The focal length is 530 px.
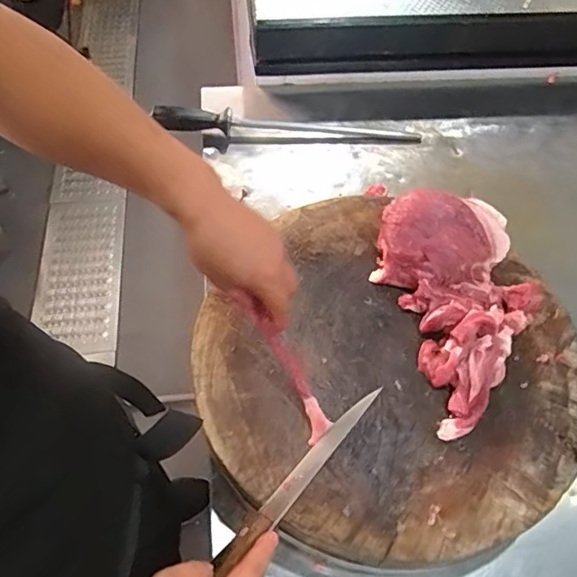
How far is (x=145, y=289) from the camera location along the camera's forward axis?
144.0cm

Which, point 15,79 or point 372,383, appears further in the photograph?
point 372,383

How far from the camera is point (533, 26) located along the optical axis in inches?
30.13

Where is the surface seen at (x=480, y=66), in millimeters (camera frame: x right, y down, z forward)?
(292, -338, 809)

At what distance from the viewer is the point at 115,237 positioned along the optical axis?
58.13 inches

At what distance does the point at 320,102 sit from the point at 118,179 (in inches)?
19.99

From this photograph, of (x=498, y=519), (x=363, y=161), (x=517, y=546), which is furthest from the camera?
(x=363, y=161)

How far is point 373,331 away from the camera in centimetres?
53.0

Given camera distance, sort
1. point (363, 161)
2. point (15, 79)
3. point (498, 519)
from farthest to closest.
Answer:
point (363, 161) → point (498, 519) → point (15, 79)

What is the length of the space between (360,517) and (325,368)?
0.134 metres

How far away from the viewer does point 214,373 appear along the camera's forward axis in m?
0.507

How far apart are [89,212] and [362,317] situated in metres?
1.203

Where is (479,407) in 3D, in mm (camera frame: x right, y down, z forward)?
(170, 106, 472)

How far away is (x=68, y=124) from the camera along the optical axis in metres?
0.385

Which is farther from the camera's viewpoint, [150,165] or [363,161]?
[363,161]

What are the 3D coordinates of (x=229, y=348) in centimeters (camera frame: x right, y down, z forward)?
(-5.8, 5.9, 52.2)

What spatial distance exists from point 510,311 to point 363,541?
255 millimetres

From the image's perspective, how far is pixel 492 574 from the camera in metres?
0.472

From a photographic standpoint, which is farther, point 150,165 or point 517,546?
point 517,546

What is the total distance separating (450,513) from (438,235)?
10.07 inches

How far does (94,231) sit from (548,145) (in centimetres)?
115.7

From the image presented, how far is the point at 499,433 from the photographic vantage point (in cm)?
47.2

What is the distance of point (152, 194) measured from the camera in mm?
409
